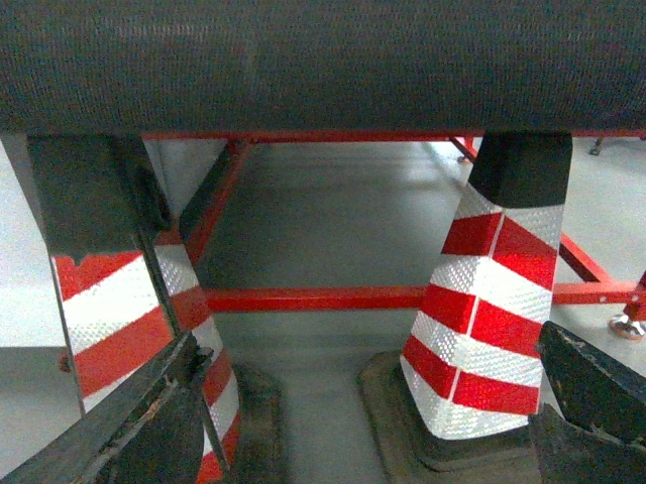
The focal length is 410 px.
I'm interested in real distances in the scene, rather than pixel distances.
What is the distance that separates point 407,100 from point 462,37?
31mm

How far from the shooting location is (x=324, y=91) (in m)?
0.168

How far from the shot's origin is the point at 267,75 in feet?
0.540

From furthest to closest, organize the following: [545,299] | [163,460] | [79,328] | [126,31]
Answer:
[545,299] → [79,328] → [126,31] → [163,460]

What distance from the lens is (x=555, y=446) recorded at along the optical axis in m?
0.087

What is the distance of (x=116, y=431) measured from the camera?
0.067 metres

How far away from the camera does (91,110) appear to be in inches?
6.88

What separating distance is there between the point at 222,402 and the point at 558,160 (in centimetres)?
58.3

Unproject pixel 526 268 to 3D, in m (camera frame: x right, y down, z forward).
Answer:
(0.272, 0.024, 0.567)

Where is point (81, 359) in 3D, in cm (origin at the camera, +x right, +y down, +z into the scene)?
(-29.9, 12.9, 48.6)

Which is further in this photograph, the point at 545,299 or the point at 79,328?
the point at 545,299

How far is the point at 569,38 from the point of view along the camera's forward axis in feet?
0.532

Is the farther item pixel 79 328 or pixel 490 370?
pixel 490 370

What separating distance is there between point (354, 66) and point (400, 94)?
0.073 feet

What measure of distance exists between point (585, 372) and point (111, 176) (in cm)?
44.1

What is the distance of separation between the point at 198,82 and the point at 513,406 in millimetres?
700

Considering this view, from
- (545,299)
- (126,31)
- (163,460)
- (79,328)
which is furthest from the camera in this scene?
(545,299)

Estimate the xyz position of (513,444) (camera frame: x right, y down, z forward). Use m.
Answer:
(0.320, 0.340, 0.713)

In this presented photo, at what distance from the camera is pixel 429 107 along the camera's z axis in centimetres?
17.4

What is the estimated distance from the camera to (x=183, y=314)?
513 mm

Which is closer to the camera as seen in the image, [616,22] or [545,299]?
[616,22]

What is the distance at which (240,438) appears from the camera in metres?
0.715

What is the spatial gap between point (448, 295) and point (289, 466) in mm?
426
